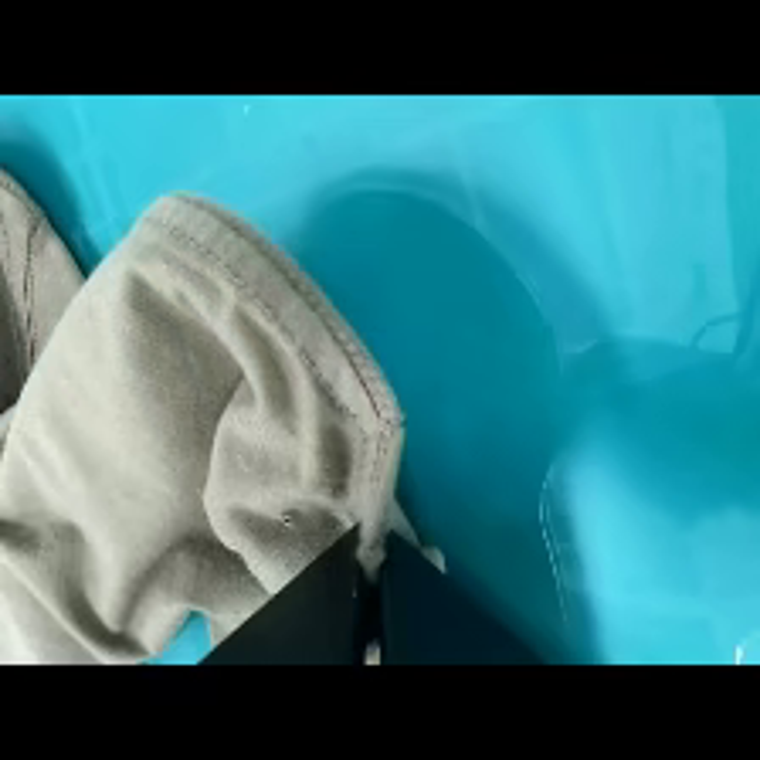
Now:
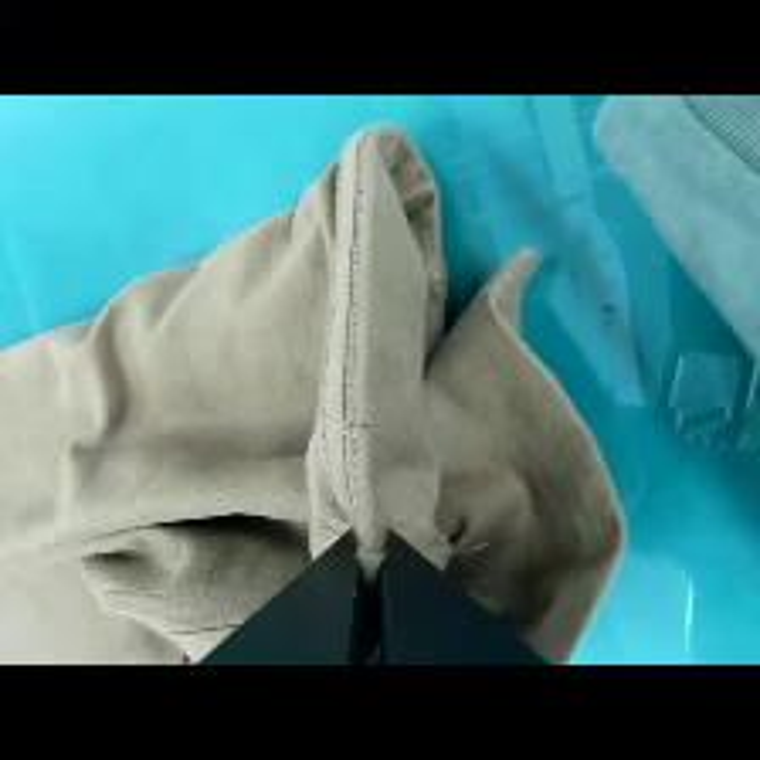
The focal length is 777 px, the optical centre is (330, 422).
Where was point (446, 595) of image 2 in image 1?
on the gripper
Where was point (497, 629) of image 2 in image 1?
on the gripper
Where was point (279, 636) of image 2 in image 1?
on the gripper
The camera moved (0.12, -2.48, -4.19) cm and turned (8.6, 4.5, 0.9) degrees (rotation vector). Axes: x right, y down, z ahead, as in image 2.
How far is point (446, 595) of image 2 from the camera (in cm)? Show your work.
Same point in image 1: it moves with the camera, so can't triangulate
Depth by eye ≈ 12.9 cm
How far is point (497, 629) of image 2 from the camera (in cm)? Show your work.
Same point in image 1: it moves with the camera, so can't triangulate
Depth by eye ≈ 11.5 cm
